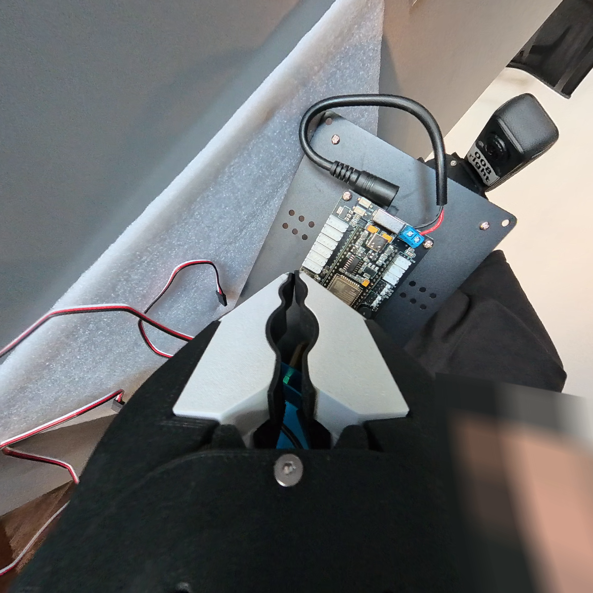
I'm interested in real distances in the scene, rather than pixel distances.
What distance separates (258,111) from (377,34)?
8.3 cm

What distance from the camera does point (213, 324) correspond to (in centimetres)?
9.5

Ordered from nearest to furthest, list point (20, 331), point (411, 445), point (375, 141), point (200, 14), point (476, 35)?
1. point (411, 445)
2. point (200, 14)
3. point (20, 331)
4. point (375, 141)
5. point (476, 35)

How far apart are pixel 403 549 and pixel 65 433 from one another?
23.9 centimetres

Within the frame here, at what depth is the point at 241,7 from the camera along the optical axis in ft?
0.289

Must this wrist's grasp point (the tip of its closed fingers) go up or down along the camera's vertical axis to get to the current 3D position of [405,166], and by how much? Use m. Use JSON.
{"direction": "up", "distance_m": 0.062}

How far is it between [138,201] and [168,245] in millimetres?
28

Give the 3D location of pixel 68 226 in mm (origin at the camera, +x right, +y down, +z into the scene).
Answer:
(-88, -27, 96)

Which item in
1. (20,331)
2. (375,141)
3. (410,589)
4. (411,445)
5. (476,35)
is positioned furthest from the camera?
(476,35)

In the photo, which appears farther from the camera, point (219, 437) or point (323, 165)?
point (323, 165)

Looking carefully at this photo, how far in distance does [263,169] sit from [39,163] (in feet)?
0.312

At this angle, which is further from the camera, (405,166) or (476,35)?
(476,35)

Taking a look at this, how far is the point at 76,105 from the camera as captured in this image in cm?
7.6

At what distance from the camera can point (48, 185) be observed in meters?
0.084

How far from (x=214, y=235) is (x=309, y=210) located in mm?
65

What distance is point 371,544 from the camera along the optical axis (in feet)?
0.135

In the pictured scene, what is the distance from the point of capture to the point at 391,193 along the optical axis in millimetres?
134

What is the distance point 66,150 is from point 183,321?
12.5 cm

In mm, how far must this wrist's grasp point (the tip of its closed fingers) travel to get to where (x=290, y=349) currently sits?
80

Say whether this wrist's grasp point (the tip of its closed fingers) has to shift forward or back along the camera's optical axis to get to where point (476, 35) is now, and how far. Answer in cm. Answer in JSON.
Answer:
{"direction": "forward", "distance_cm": 5.9}

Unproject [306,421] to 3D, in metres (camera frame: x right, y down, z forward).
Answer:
(0.006, 0.068, 0.136)

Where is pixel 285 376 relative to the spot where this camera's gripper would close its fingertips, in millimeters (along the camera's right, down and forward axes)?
(-7, 68, 15)

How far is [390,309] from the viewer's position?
0.586ft

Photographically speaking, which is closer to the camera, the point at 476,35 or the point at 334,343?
the point at 334,343

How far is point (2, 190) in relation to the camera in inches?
3.04

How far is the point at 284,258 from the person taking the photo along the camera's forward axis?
0.187 meters

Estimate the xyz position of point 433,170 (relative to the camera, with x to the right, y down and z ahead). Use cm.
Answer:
(7.9, -7.3, 14.4)
